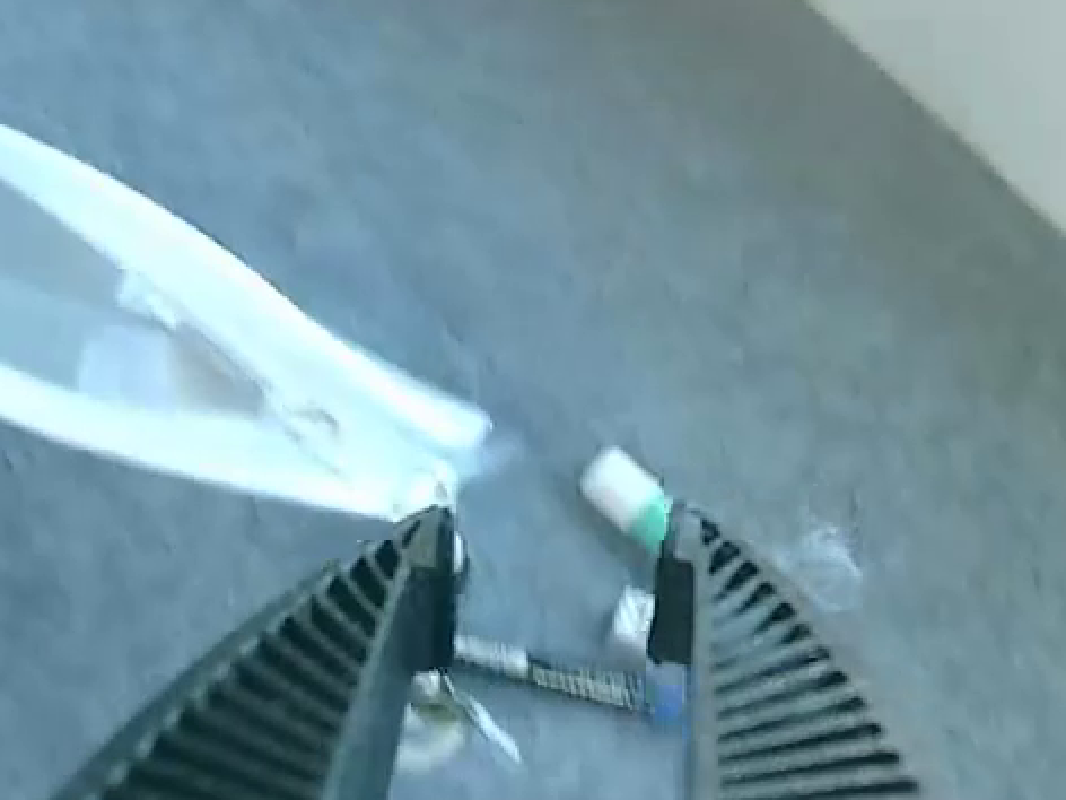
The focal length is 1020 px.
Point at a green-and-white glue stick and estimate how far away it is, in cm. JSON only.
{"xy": [626, 493], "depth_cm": 33.9}
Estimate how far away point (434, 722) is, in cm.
30.1
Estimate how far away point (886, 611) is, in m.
0.35
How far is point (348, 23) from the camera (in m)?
0.49
